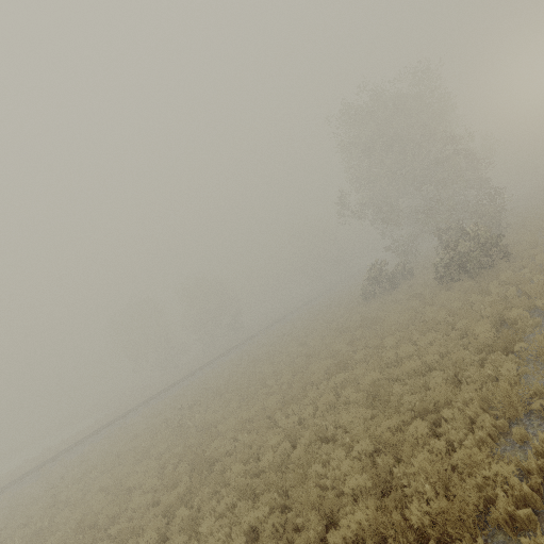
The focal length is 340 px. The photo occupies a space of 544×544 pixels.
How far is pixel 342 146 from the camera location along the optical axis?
3148cm

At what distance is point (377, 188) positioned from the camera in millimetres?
33126

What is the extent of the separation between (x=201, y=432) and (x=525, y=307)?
1526 cm

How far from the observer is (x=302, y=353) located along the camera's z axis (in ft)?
71.0

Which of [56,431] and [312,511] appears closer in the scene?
[312,511]

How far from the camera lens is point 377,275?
27376 mm

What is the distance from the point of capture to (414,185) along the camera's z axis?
32947 millimetres

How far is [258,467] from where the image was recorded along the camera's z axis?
10602 mm

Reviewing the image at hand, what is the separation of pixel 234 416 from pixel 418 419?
35.4 feet

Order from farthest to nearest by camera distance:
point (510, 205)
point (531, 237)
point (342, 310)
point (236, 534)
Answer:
point (510, 205) > point (342, 310) > point (531, 237) > point (236, 534)

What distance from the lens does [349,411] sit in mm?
10460

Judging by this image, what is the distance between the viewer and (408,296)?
2263cm

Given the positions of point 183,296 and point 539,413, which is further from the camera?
point 183,296

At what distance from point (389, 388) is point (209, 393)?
59.1 feet

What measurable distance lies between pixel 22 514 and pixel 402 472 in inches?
809

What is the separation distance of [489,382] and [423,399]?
1.80 metres

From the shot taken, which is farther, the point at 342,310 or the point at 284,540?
the point at 342,310

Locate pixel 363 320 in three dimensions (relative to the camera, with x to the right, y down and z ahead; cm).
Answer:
(594, 314, 2158)

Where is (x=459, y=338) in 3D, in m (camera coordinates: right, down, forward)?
(6.90, 2.42, 12.09)

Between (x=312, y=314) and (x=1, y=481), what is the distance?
32286mm

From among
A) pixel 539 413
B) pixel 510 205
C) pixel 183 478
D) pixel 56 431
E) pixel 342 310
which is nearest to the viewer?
pixel 539 413

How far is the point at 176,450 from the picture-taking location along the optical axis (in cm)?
1627
